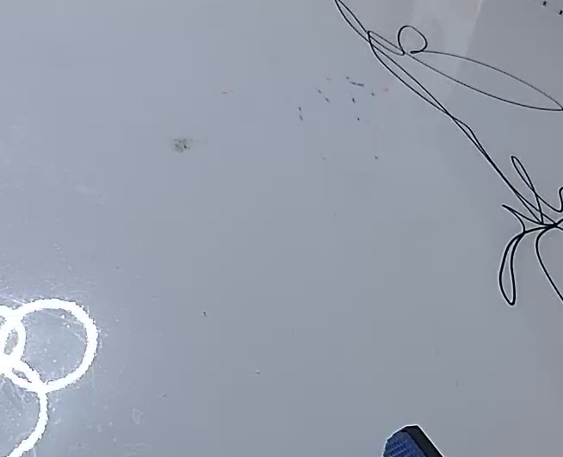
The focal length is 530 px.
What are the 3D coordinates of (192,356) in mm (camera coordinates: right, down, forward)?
(-21, 31, 124)

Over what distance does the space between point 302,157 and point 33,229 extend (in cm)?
9.1

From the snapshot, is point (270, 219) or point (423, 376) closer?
point (423, 376)

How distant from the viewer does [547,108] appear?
0.813 feet

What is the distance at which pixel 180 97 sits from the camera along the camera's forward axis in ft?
0.641

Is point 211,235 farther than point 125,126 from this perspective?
No

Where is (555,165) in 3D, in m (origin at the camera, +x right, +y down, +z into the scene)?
(0.123, -0.031, 0.214)

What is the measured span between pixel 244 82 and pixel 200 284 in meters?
0.102

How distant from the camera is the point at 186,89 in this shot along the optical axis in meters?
0.200

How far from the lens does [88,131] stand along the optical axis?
0.175 m

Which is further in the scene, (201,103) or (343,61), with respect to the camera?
(343,61)

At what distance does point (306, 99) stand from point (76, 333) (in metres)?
0.129

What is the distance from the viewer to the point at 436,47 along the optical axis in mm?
265

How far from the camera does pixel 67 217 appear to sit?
147mm

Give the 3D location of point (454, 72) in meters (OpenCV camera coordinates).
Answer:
(0.089, -0.078, 0.250)

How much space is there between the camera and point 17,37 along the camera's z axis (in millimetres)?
218

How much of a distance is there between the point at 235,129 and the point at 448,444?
123 mm

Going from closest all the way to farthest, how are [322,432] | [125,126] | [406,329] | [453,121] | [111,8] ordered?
[322,432], [406,329], [125,126], [453,121], [111,8]

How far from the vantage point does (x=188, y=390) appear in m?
0.118

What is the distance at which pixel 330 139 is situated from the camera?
0.191 metres

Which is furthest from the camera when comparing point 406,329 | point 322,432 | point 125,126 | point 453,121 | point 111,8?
point 111,8

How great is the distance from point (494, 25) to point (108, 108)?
26.0cm

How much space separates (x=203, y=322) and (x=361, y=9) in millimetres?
223
